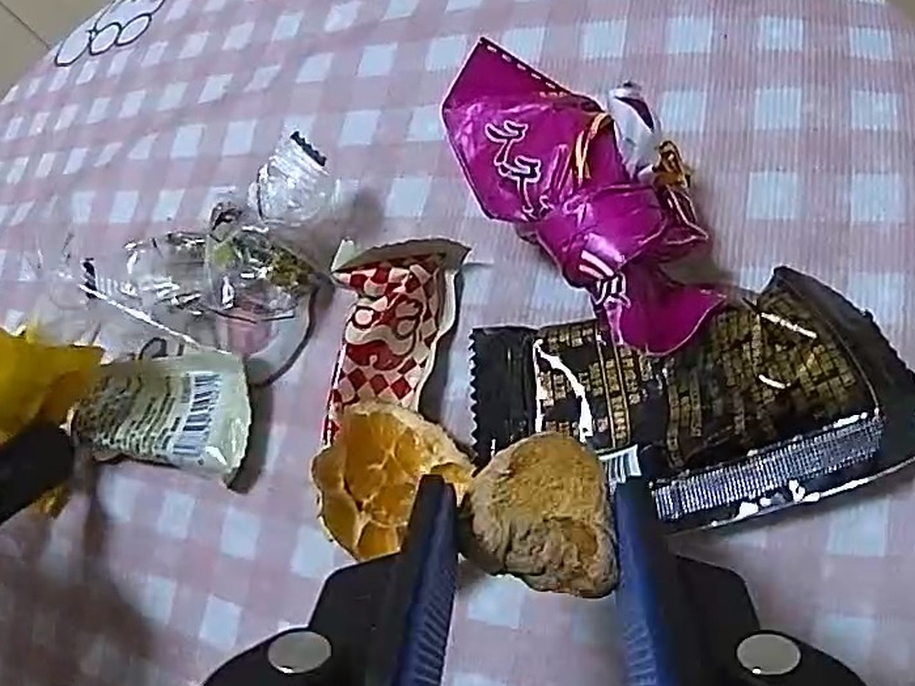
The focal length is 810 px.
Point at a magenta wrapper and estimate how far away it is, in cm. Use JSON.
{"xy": [541, 152], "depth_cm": 16.9}
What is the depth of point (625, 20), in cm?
21.5
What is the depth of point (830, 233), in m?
0.17
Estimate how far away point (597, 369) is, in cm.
17.2
